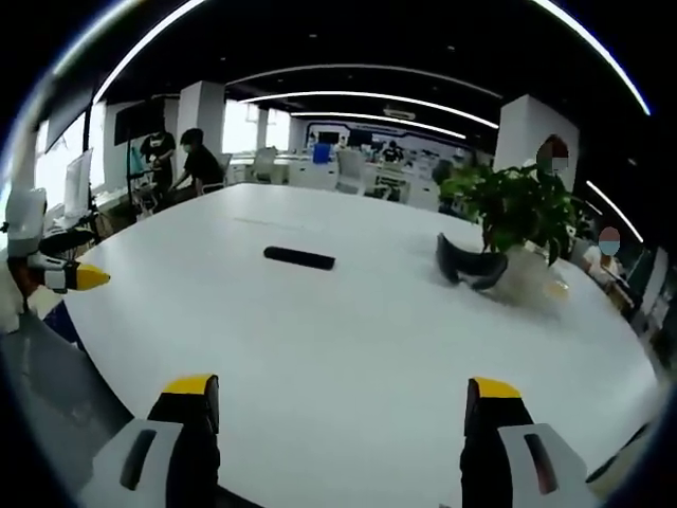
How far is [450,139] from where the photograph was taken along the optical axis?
4.159m

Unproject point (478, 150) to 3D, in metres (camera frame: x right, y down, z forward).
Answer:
(3.254, -2.860, 3.904)

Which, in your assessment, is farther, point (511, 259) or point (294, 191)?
point (294, 191)

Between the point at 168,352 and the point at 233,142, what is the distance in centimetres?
509.8

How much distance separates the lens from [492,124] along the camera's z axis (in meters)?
3.230

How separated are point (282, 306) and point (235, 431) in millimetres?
197

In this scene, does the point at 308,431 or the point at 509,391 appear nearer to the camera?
the point at 509,391

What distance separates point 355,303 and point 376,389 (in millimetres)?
154

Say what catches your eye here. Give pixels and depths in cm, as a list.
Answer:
- table [349, 339]: 28.3 cm
- remote control [299, 257]: 44.7 cm

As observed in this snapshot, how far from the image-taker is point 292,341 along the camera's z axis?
26.8 cm

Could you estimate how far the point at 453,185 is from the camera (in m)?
0.484

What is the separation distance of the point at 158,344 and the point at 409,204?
2716mm

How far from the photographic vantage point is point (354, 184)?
2036 millimetres

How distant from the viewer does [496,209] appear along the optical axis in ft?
1.262

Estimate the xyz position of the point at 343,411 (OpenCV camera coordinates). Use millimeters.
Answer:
(3, 140, 194)

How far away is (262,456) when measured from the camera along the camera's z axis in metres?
0.140

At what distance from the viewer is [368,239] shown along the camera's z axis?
1.909 ft

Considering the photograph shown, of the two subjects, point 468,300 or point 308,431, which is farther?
point 468,300
